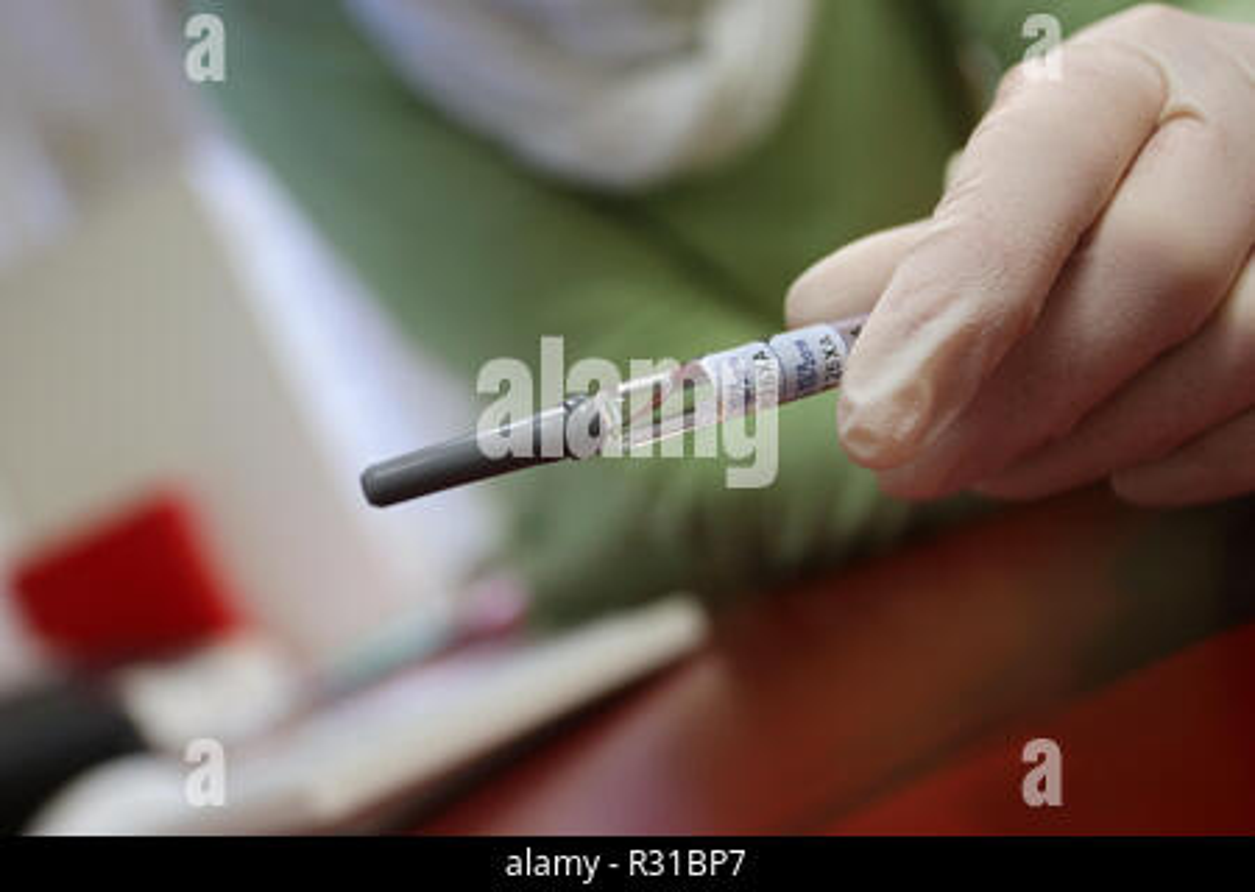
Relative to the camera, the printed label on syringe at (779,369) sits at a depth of 27.0cm.
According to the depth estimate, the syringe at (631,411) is 28.0cm from the camera.
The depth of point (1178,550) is 35.6cm.
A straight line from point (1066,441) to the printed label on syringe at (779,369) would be 6.0cm long.
